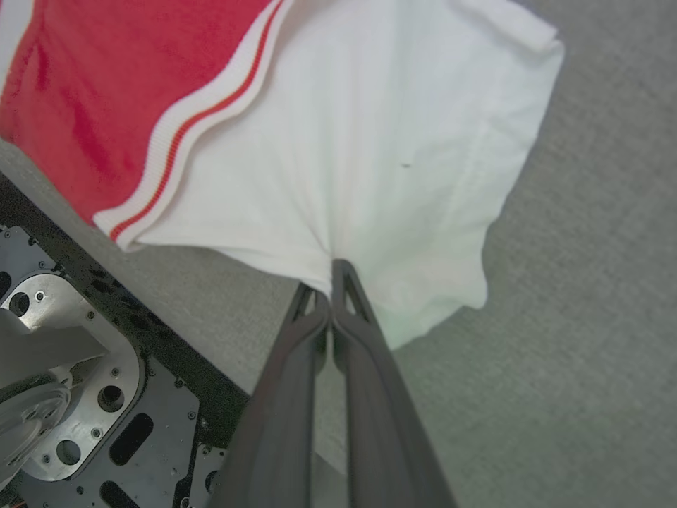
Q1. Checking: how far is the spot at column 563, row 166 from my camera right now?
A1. I'd say 0.126 m.

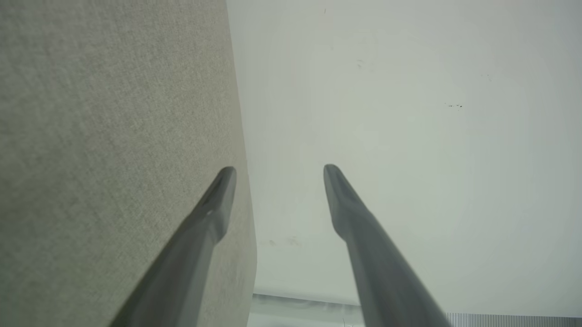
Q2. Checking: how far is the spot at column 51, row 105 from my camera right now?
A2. I'd say 0.098 m.

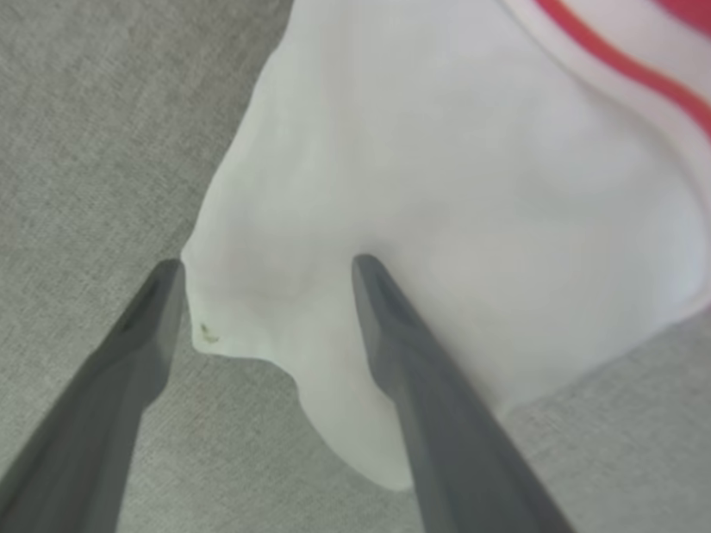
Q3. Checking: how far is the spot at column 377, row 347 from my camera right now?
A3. I'd say 0.087 m.

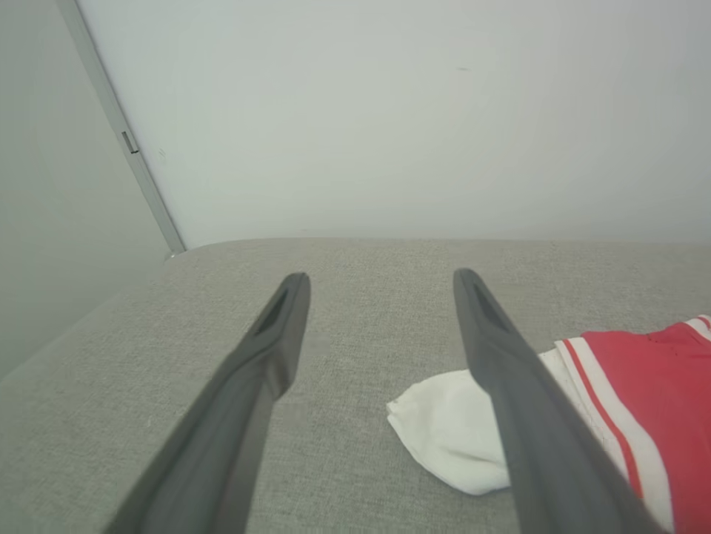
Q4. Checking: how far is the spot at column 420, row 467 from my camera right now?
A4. I'd say 0.182 m.

